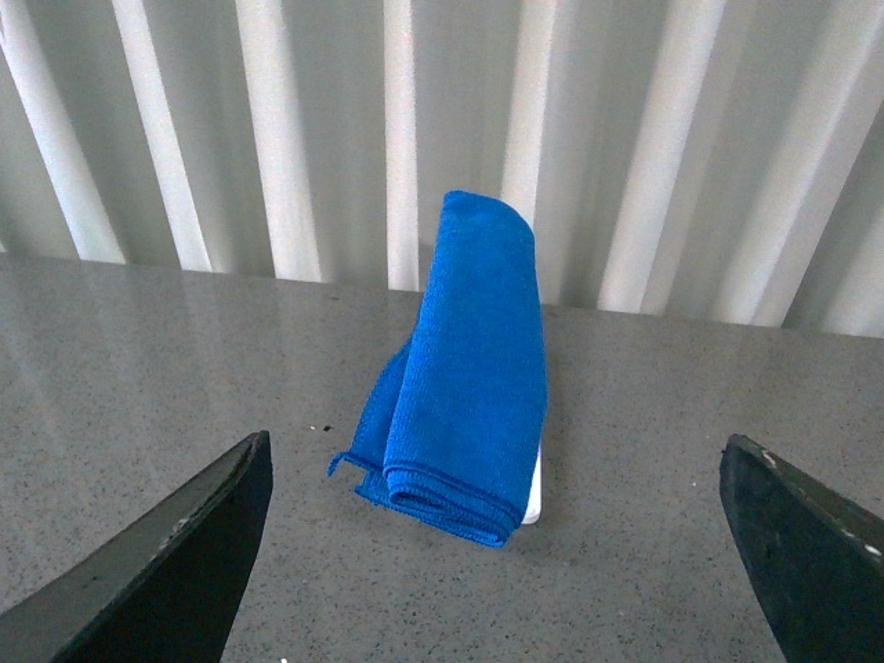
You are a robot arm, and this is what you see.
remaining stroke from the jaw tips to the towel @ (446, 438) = 18.1 centimetres
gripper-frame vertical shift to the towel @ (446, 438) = down: 14.8 centimetres
